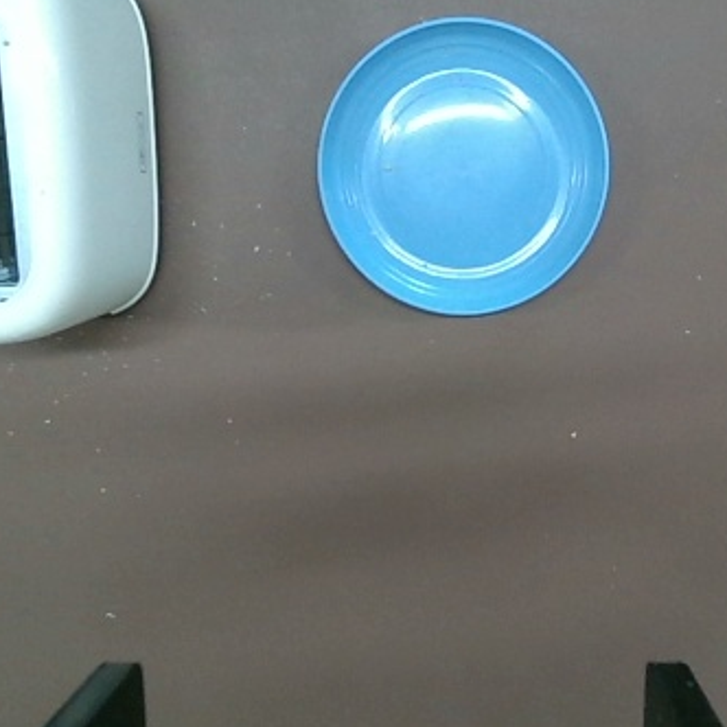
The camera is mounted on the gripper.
(1) I'm wondering whether the blue plate is less wide than 0.12 metres.
Options: Yes | No
Solution: No
